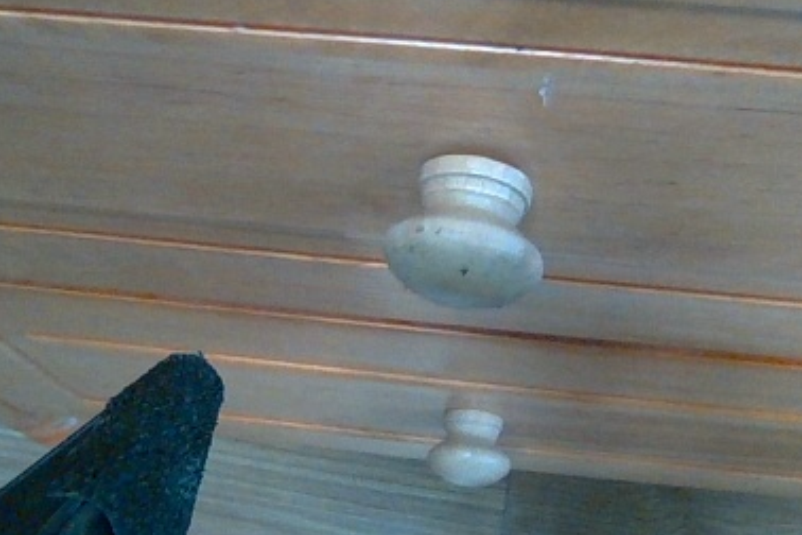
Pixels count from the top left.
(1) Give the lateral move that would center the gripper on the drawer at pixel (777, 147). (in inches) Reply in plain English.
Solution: The horizontal offset in the image from the tool tip to the drawer at pixel (777, 147) is 1.5 inches right.
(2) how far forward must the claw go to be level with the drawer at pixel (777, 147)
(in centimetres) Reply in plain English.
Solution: To be level with the drawer at pixel (777, 147), the gripper must still advance 3.1 centimetres.
